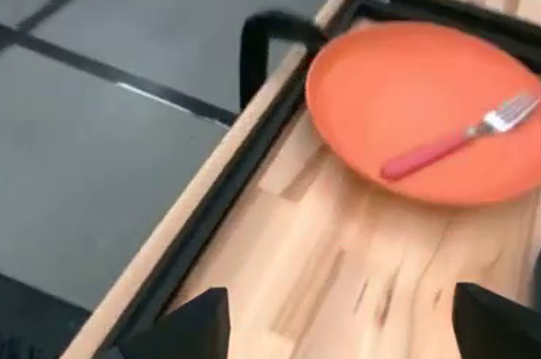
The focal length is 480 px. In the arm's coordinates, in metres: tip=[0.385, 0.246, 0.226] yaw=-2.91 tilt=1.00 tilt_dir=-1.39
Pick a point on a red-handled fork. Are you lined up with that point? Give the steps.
Red-handled fork: pixel (458, 142)
Spot straight below the gripper: below the picture
Gap right in the picture ≈ 0.168 m
Gap up in the picture ≈ 0.299 m
Picture right, in the arm's axes = (cos(yaw), sin(yaw)) = (cos(-2.91), sin(-2.91)) = (-0.973, -0.230)
Picture up, in the arm's axes = (-sin(yaw), cos(yaw)) = (0.230, -0.973)
Move = gap right × picture right + gap up × picture up = 0.168 × (-0.973, -0.230) + 0.299 × (0.230, -0.973) = (-0.095, -0.330) m
Goal = tip + move = (0.385, 0.246) + (-0.095, -0.330) = (0.290, -0.084) m
Length of the move = √((-0.095)² + (-0.330)²) = 0.343 m
Lined up (within 0.02 m)? 0.343 ≥ 0.02, so no
